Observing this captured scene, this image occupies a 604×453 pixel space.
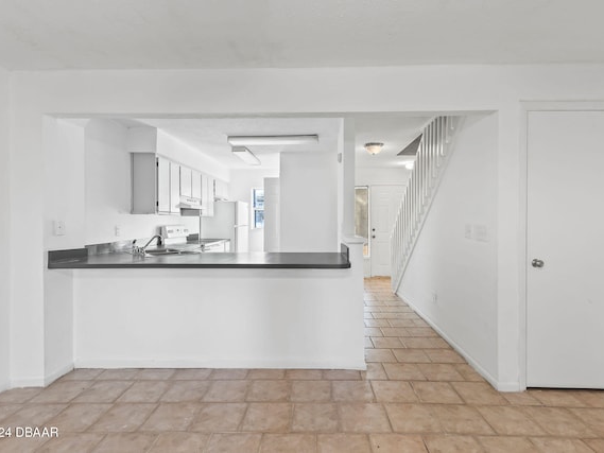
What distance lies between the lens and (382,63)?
246cm

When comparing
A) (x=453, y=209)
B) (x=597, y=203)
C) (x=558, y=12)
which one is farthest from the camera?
(x=453, y=209)

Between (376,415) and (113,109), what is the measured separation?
3.01 meters

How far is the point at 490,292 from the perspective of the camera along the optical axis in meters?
2.61

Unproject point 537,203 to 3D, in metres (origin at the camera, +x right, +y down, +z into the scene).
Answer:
(1.82, -0.18, 2.49)

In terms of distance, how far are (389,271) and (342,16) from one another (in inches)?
249

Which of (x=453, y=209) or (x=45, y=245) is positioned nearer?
(x=45, y=245)

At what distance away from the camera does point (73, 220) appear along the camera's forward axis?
298 centimetres

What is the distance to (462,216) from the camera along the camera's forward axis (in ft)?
10.4

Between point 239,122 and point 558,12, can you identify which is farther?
point 239,122

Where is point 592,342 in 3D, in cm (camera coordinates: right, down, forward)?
(223, 89, 246)

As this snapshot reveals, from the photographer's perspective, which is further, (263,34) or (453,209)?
(453,209)

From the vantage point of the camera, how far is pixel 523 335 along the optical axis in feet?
8.22

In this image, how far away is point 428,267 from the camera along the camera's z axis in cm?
424

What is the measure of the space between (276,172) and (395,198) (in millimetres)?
2804

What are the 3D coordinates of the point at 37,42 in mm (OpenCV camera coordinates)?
(-1755, -1222, 2247)

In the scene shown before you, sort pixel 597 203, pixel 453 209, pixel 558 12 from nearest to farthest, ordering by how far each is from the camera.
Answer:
pixel 558 12, pixel 597 203, pixel 453 209

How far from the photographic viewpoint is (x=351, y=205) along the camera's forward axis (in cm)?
346

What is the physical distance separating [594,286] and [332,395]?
2.16 meters

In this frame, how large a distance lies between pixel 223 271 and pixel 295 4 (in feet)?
6.94

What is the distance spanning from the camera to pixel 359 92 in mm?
2542

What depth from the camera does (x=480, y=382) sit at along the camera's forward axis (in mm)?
2637

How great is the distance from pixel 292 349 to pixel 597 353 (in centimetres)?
241
